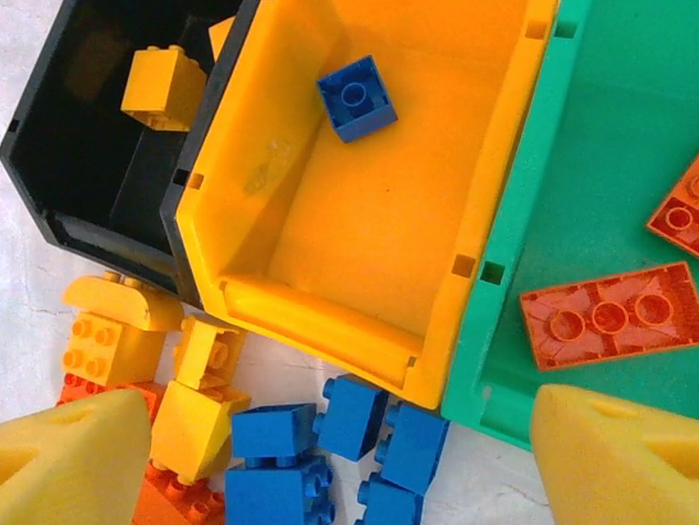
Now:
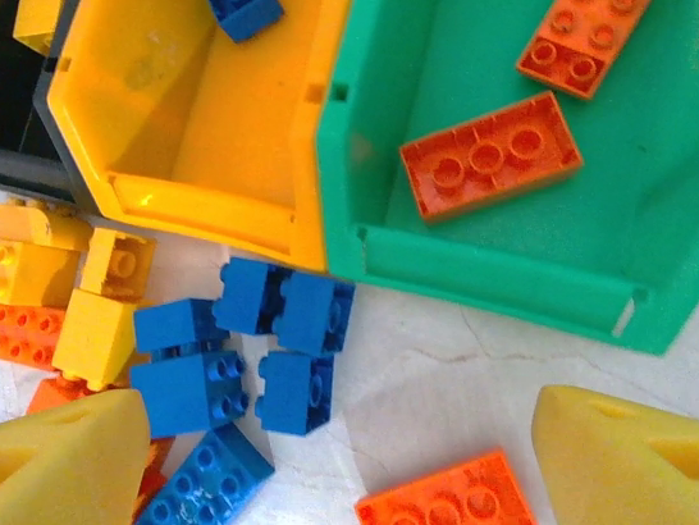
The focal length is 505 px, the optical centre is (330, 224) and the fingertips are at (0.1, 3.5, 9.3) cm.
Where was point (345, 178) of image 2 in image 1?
[485, 352]
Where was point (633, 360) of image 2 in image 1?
out of view
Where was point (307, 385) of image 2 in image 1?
[410, 520]
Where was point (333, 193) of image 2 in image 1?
[468, 361]
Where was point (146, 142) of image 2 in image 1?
[252, 243]
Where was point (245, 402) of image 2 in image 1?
[332, 514]
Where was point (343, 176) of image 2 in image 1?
[485, 351]
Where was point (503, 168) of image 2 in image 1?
[626, 329]
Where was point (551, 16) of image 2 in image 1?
[688, 178]
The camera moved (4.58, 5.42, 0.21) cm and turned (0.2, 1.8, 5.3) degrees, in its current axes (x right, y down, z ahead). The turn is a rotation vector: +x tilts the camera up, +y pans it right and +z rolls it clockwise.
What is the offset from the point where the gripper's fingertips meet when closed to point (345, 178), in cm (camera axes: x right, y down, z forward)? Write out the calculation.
Same point in image 1: (485, 352)
Lens distortion: small
With the camera's turn undone = (485, 352) rotated by (-0.2, -1.8, -5.3) degrees = (479, 339)
Shift in y = 339 - 178 = 161 px
Pixels from centre = 339 - 224 = 115 px
Depth = (focal length · move down - pixels from centre · move ahead) / shift = (505 · 5.42 - 115 · 0.21) / 161 = (2737.1 - 24.15) / 161 = 2712.95 / 161 = 16.9 cm
Right of the camera = (x - centre x) · depth / focal length = (345 - 330) · 16.9 / 505 = 0.5 cm
Down from the camera = (y - centre y) · depth / focal length = (178 - 224) · 16.9 / 505 = -1.5 cm
Offset = (right, down, depth) - fingertips = (0.5, -1.5, 16.9) - (0.1, 3.5, 9.3) = (0.4, -5.0, 7.6) cm
If I closed now, would that point be between the fingertips? no
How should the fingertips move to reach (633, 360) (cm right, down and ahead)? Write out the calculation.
Same point in image 1: out of view, so can't triangulate
Estimated depth ≈ 19.2 cm
Right of the camera = (x - centre x) · depth / focal length = (633 - 330) · 19.2 / 505 = 11.5 cm
Down from the camera = (y - centre y) · depth / focal length = (360 - 224) · 19.2 / 505 = 5.2 cm
Offset = (right, down, depth) - fingertips = (11.5, 5.2, 19.2) - (0.1, 3.5, 9.3) = (11.4, 1.7, 9.9) cm
If I closed now, would that point be between the fingertips? no
